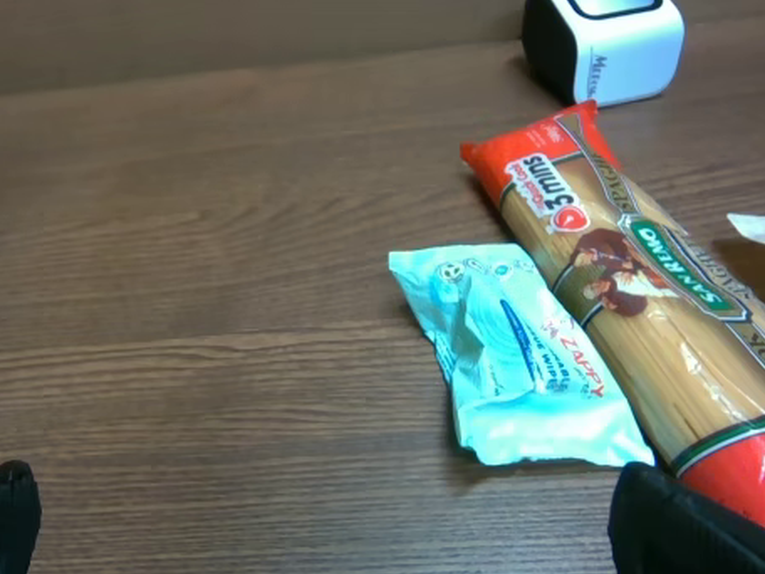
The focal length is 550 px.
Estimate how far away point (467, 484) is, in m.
0.236
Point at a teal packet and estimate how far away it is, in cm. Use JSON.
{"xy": [541, 405], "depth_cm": 23.4}
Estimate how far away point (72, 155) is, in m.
0.483
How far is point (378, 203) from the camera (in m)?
0.385
